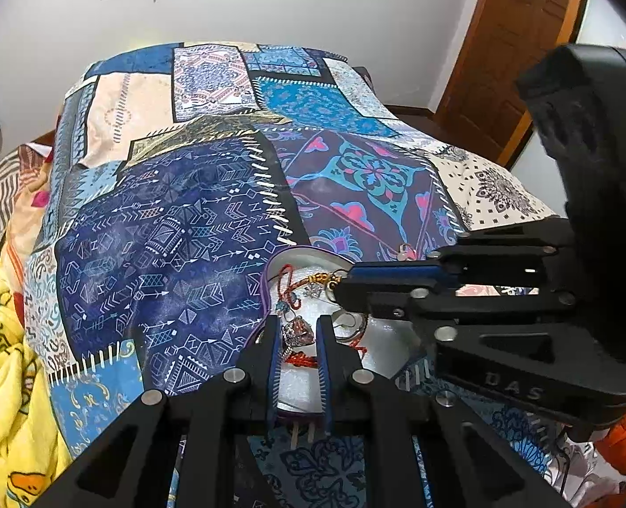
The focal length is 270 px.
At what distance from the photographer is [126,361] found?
0.419 ft

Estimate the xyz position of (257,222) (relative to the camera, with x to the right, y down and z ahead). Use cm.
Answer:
(-4.2, -2.4, 20.1)

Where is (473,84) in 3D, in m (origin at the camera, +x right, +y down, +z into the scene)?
(1.177, -1.227, 1.428)

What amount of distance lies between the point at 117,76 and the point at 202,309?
540mm

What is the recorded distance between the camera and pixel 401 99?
1.762 m

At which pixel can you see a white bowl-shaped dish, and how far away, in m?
(381, 338), 0.140 m

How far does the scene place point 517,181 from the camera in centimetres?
35.7

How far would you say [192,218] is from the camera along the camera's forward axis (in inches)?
7.41

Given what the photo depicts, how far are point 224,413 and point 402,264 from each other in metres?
0.106

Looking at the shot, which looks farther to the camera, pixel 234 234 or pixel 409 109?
pixel 409 109

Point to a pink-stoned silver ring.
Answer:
(297, 330)

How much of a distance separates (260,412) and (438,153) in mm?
451

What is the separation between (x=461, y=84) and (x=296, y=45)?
4.161 feet

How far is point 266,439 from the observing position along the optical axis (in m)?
0.116

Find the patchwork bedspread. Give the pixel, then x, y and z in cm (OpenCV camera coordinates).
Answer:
(193, 236), at (-8.5, -1.3, 18.1)

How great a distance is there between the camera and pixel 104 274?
0.150 meters

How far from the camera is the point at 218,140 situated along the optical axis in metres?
0.242

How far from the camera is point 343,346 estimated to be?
0.317 feet

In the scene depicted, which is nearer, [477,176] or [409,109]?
[477,176]

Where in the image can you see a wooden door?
[516, 50]

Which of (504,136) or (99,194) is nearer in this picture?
(99,194)
